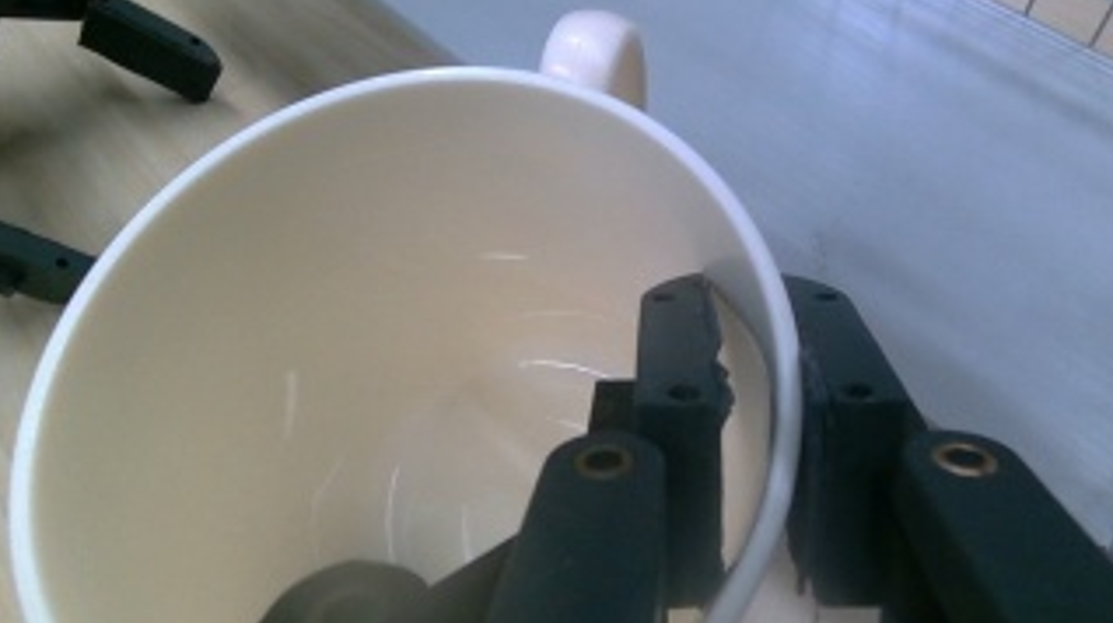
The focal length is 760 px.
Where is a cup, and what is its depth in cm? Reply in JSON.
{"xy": [344, 330], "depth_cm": 15.6}
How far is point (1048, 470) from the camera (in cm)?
17.8
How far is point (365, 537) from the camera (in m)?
0.168
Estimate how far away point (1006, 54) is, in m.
0.261
